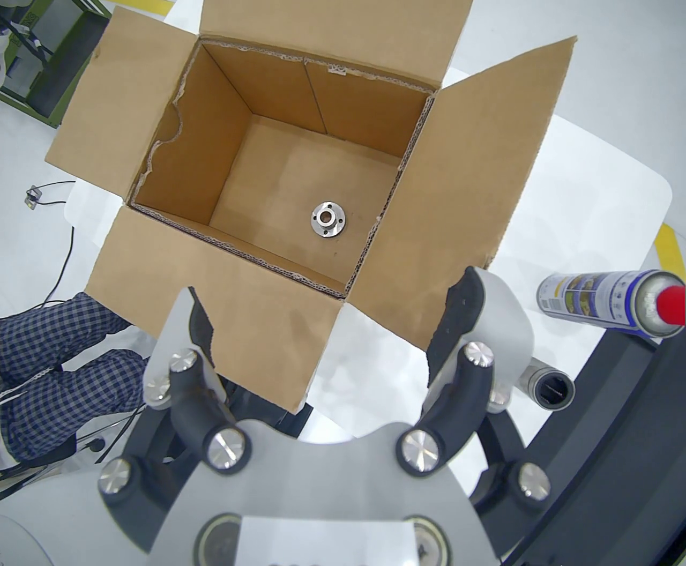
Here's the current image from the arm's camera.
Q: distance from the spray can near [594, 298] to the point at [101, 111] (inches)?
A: About 24.3 in.
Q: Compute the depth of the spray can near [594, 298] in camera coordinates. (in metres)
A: About 0.253 m.
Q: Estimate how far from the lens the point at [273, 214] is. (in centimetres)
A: About 43.7 cm.
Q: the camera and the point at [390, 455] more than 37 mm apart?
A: Yes.
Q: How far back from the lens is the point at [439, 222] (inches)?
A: About 7.4 in.
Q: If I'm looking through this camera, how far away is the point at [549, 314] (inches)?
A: About 13.7 in.
